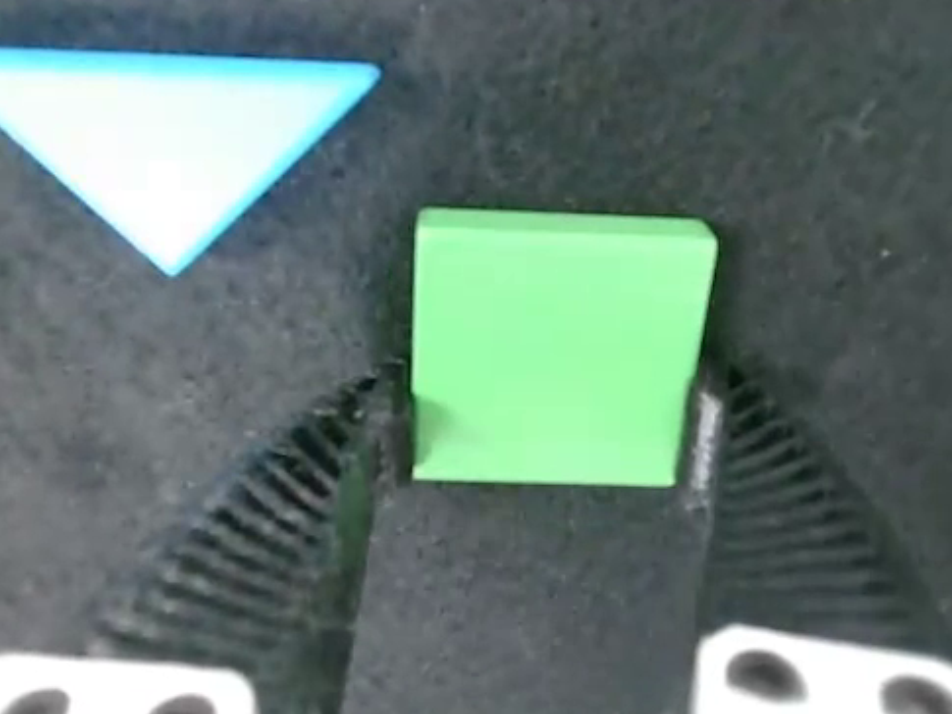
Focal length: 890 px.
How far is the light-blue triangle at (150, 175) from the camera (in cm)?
10.0
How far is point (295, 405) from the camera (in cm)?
12.1
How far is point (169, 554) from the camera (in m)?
0.09
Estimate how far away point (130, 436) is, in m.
0.12
